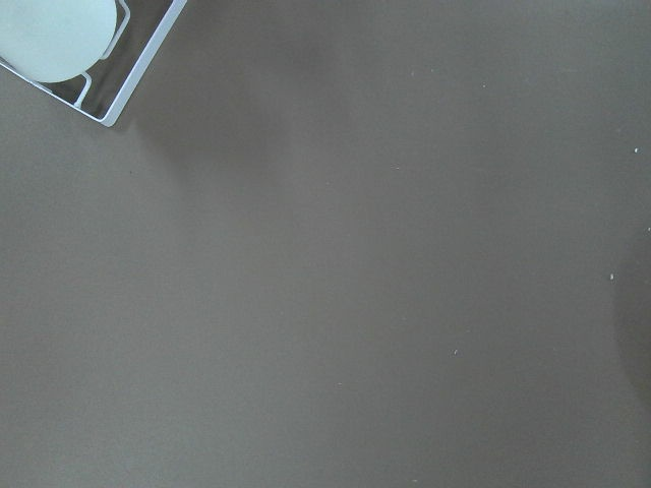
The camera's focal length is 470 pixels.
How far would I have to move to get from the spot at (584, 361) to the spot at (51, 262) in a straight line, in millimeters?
I'd say 417 millimeters.
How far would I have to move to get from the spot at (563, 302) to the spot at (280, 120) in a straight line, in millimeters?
I'd say 257 millimeters.
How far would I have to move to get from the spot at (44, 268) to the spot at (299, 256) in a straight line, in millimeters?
I'd say 201 millimeters.
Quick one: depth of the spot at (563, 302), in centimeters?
Roughly 35.8 centimeters.
